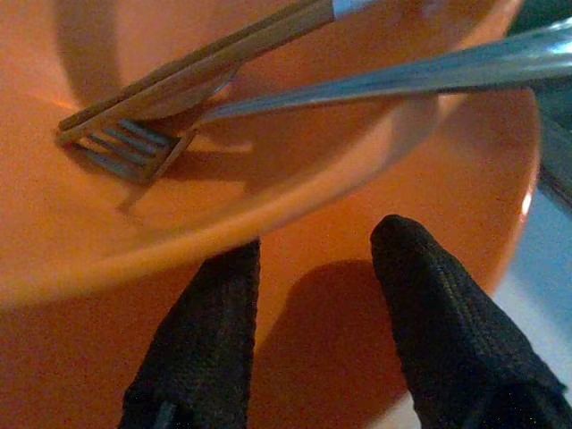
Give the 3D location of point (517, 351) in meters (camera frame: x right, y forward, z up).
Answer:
(0.037, 0.058, -0.022)

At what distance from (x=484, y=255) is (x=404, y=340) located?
0.126 ft

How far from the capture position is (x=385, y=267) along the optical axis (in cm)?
8.7

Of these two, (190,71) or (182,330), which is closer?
(182,330)

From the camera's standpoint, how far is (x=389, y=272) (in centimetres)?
8.5

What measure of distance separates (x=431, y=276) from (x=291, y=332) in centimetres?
3.8

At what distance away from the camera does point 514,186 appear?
0.102 m

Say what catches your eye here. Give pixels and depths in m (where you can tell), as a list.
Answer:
- wooden-handled utensil (224, 54): 0.085 m
- fork (135, 150)

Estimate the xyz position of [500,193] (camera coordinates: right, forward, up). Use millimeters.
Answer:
(59, 101, 7)

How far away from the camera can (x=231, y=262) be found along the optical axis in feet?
0.254

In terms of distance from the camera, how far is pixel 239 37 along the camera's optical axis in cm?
8.3

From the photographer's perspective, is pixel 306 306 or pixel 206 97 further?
pixel 206 97

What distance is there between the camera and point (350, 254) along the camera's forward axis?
0.331ft

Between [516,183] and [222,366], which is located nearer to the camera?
[222,366]

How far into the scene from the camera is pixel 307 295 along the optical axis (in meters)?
0.097

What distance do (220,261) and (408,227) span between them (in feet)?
0.140

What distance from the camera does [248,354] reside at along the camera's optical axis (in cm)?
6.9

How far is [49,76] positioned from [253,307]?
10.9 cm
